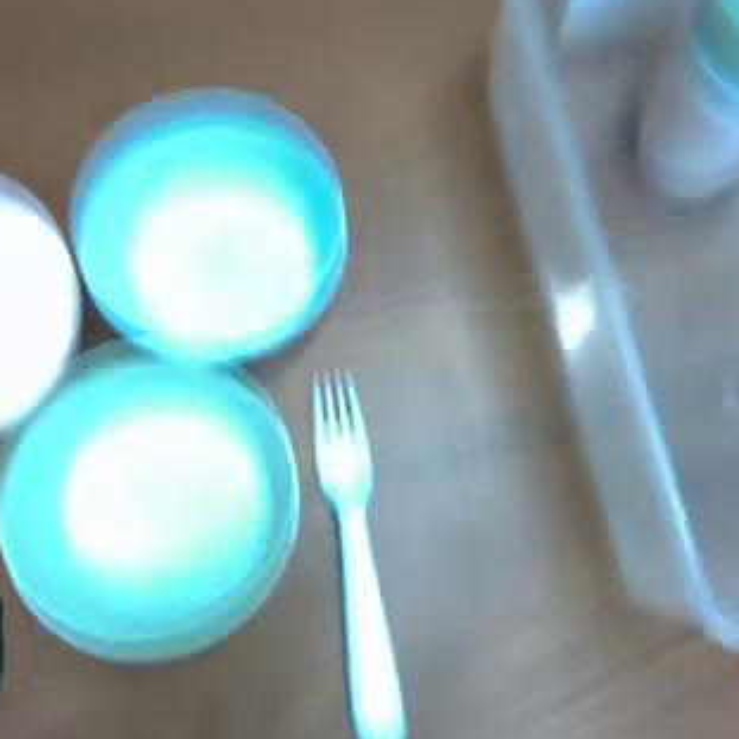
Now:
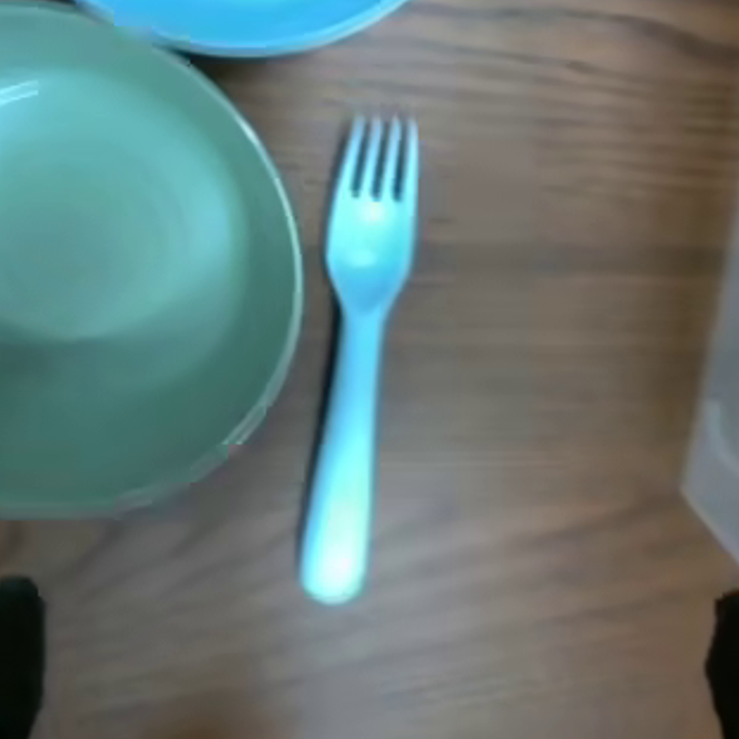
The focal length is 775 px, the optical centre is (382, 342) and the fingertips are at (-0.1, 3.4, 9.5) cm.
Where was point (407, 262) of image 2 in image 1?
[370, 470]
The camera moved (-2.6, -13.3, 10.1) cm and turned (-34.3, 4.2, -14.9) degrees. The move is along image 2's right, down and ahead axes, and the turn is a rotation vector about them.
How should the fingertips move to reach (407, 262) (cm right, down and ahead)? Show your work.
Match in image 1: (370, 470)
Lens distortion: small
Corrected for the turn = (370, 470) rotated by (34.3, -4.2, 14.9) degrees = (338, -30)
Disparity in y = -30 - 262 = -292 px
Pixels from centre = -30 - 342 = -372 px
Depth = (focal length · move down - pixels from centre · move ahead) / disparity = (775 · (-13.3) - (-372) · 10.1) / (-292) = (-10307.5 - (-3757.2)) / (-292) = -6550.3 / (-292) = 22.4 cm
Right of the camera = (x - centre x) · depth / focal length = (407 - 382) · 22.4 / 775 = 0.7 cm
Down from the camera = (y - centre y) · depth / focal length = (262 - 342) · 22.4 / 775 = -2.3 cm
Offset = (right, down, depth) - fingertips = (0.7, -2.3, 22.4) - (-0.1, 3.4, 9.5) = (0.8, -5.7, 12.9) cm
Between the fingers? no
